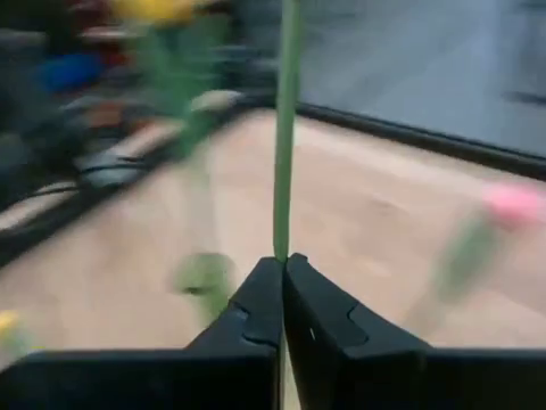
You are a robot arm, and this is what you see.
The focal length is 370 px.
Compute the norm of the vector from the surface at (472, 106) to the surface at (518, 295).
Approx. 82.3 inches.
From the camera's point of view, is the surface at (472, 106) or the surface at (141, 271) farther away?
The surface at (472, 106).
distance from the surface at (87, 297) to the surface at (141, 271)?
Approx. 2.8 inches.
Would you say the surface at (416, 111) sits under 170 inches away from the camera? Answer yes or no.
Yes.
